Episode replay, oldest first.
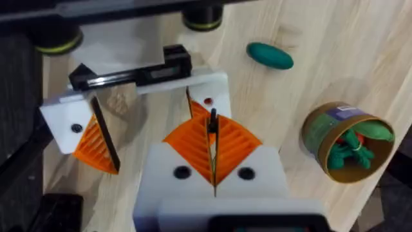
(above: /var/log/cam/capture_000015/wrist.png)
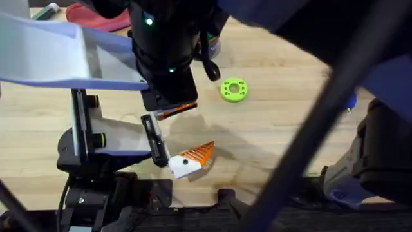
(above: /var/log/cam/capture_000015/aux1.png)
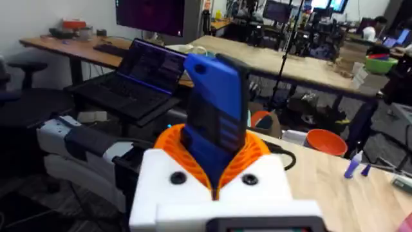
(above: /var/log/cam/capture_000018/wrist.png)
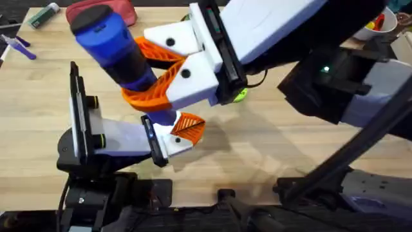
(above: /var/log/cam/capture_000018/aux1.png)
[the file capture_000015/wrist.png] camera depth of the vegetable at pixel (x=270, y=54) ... 39.6 cm
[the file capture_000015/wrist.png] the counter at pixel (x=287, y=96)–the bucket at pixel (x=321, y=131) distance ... 9.0 cm
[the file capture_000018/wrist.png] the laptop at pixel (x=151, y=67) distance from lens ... 101.0 cm
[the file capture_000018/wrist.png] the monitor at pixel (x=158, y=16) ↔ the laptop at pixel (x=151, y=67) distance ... 86.5 cm
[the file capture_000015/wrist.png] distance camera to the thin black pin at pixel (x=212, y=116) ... 19.0 cm
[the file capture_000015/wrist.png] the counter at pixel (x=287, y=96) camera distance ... 46.4 cm
